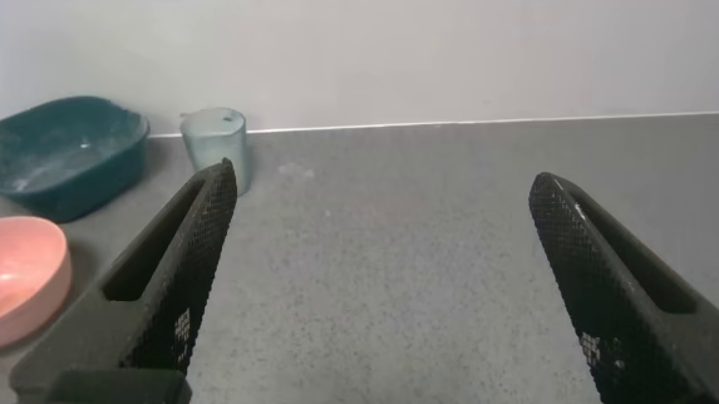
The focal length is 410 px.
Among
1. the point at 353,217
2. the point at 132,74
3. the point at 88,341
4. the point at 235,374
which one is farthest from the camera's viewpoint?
the point at 132,74

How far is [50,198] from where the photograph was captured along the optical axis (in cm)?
47.6

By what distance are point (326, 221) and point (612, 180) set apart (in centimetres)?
47.0

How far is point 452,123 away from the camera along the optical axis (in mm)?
785

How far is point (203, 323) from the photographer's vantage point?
1.409 ft

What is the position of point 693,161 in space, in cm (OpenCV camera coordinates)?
(58.1, -7.1, 71.7)

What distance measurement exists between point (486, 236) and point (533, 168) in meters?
0.201

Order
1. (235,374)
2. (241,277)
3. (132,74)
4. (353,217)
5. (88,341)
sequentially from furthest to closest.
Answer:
1. (132,74)
2. (353,217)
3. (241,277)
4. (235,374)
5. (88,341)

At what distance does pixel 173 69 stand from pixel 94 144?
0.571 feet

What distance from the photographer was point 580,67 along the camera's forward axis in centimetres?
74.9

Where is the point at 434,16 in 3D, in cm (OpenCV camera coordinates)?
(12.2, -30.1, 66.0)

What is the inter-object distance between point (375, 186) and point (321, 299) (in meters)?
0.222

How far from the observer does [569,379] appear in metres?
0.400

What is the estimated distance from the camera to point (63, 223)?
529mm

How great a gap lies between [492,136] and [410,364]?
0.491 m

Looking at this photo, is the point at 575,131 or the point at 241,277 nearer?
the point at 241,277

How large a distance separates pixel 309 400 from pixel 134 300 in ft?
1.094

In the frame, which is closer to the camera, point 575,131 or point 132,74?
point 132,74

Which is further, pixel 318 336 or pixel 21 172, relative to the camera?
pixel 21 172

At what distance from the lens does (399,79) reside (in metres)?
0.719

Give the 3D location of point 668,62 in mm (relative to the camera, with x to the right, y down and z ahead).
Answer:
(575, -261, 765)

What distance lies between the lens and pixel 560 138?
758 millimetres

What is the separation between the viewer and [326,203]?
588 mm
